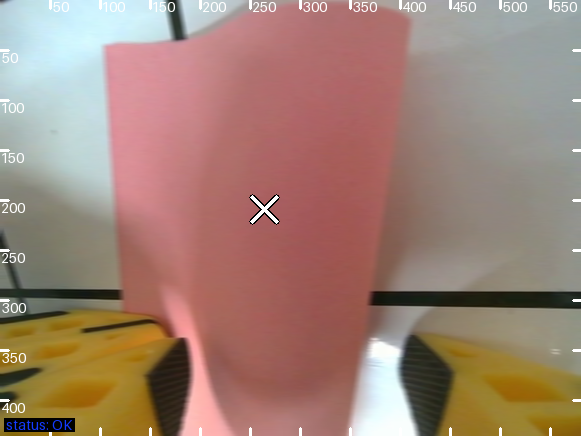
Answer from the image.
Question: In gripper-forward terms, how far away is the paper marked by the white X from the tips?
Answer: 0.7 in

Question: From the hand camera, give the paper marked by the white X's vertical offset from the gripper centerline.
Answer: up: 1.3 in

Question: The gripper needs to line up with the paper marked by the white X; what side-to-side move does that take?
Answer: left: 0.3 in

